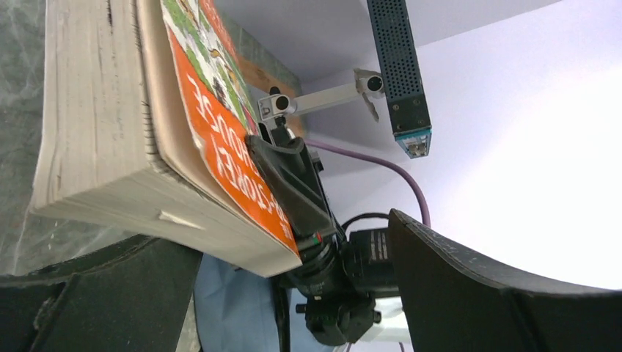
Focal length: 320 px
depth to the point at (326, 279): 11 inches
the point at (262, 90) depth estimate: 26 inches
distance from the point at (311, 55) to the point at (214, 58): 28 inches
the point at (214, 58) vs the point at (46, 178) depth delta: 4 inches
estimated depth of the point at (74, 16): 4 inches
